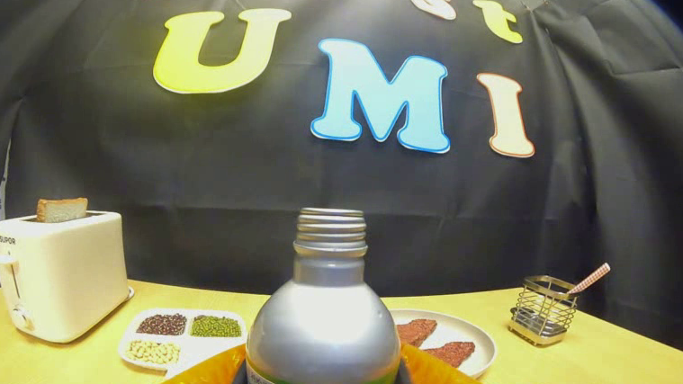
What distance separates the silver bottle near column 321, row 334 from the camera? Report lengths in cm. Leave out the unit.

8.5

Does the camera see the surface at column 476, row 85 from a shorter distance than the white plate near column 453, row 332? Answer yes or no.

No.

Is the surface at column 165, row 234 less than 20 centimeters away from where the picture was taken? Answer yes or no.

No.

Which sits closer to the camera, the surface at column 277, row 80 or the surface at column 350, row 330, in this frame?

surface at column 350, row 330

